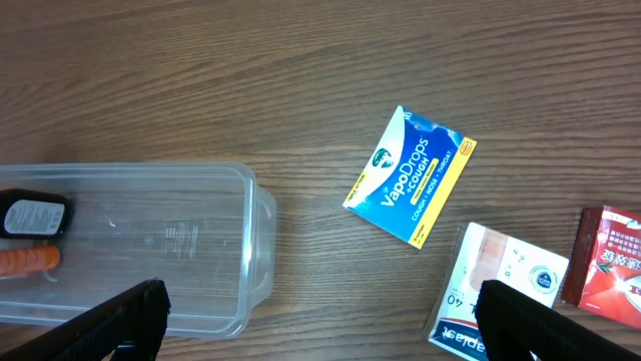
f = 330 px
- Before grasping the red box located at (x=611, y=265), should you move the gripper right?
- Yes
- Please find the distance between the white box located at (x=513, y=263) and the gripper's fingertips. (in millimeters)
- 235 millimeters.
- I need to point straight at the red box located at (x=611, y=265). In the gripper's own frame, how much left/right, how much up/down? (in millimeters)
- The in-plane displacement from the gripper axis to the red box located at (x=611, y=265) amounts to 236 millimeters right and 100 millimeters down.
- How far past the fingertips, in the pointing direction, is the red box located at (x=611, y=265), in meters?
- Around 0.138 meters to go.
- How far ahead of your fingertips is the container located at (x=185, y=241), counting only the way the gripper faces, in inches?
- Around 8.8 inches forward.
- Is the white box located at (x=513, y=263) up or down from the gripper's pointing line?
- In the end effector's frame, pointing straight at the white box located at (x=513, y=263) requires the gripper to move down.
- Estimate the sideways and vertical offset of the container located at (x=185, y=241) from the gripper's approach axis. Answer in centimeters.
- It's 14.7 centimeters left and 14.0 centimeters down in the gripper's frame.
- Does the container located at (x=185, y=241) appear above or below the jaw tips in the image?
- In the image, the container located at (x=185, y=241) is above the jaw tips.
